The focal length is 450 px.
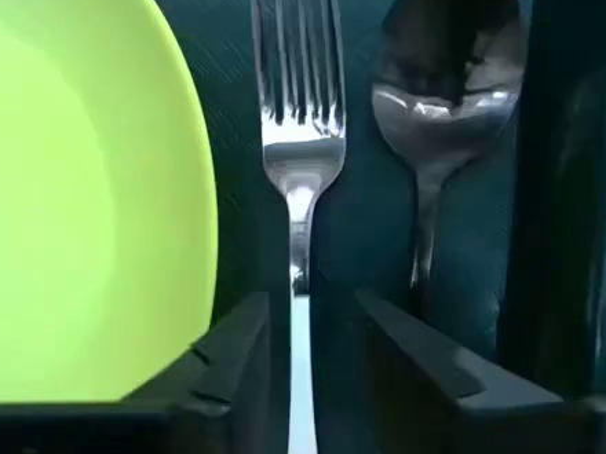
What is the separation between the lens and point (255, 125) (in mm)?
137

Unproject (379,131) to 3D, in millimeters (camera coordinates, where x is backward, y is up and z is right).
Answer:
(-132, 28, 22)

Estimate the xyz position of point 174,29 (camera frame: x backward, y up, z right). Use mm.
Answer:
(-144, 64, -42)

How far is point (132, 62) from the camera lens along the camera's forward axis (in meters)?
0.127

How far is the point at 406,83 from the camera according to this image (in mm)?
126

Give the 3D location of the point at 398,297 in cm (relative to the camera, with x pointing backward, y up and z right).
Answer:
(-12.8, -2.0, 2.7)

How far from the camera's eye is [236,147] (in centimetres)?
13.7

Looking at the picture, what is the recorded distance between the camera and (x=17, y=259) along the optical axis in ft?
0.472

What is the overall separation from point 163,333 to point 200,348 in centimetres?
5.6

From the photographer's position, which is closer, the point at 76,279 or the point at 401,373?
the point at 401,373

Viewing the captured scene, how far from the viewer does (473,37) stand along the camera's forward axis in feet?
0.402

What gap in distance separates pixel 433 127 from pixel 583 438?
0.321 feet

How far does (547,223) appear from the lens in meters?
0.119

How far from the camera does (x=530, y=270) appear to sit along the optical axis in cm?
12.1

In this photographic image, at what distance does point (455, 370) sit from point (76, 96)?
0.139 meters

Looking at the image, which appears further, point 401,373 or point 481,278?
point 481,278

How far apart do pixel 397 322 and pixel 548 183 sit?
2.51 inches

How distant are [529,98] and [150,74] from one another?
0.345 feet

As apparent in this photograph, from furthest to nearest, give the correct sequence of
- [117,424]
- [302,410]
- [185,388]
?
1. [302,410]
2. [185,388]
3. [117,424]

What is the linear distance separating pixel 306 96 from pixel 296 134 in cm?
1.2

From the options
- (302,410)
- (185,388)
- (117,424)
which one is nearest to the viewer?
(117,424)

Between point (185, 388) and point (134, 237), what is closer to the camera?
point (185, 388)

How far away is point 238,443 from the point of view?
0.061m
